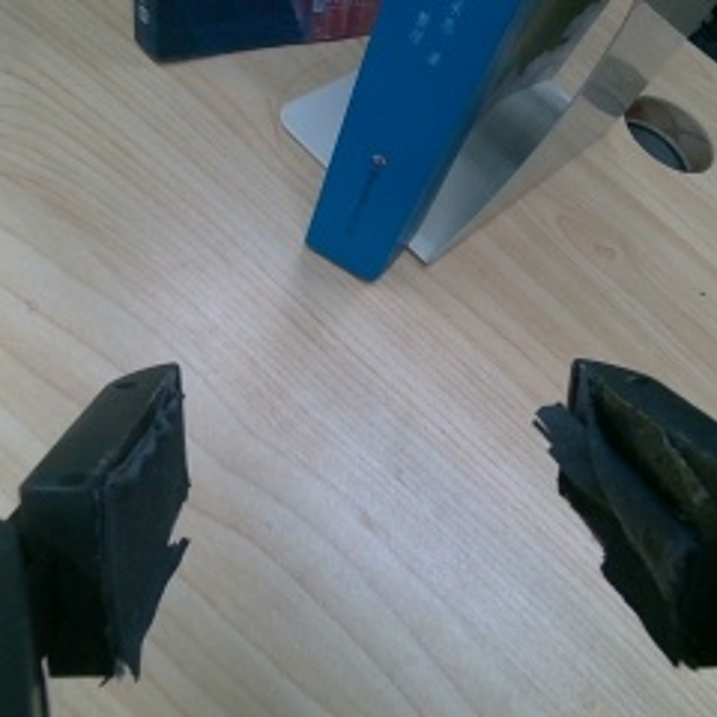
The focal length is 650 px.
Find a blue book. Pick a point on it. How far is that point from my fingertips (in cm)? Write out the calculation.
Where the fingertips would meet: at (372, 396), depth ≈ 11.2 cm
Blue book: at (446, 49), depth ≈ 14.7 cm
Ahead = object depth - fingertip depth = 14.7 - 11.2 = 3.5 cm
Right of the fingertips ≈ 2.0 cm
Down from the fingertips ≈ -7.7 cm
Straight-line distance = √(ahead² + right² + down²) = √(3.5² + 2.0² + (-7.7)²) = 8.7 cm
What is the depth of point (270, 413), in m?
0.190
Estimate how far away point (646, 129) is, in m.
0.308
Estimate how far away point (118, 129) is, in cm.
22.2
